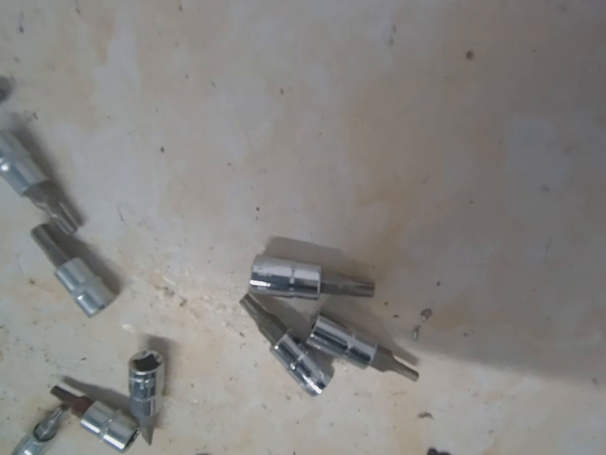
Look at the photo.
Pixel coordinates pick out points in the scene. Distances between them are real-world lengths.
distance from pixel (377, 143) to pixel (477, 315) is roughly 5.7 centimeters
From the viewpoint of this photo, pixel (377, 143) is 10.3 centimeters away.
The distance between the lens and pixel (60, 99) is 11.8 centimeters.
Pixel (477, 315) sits 10.9 centimeters from the camera.
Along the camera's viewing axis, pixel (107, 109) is 11.6 centimeters out.
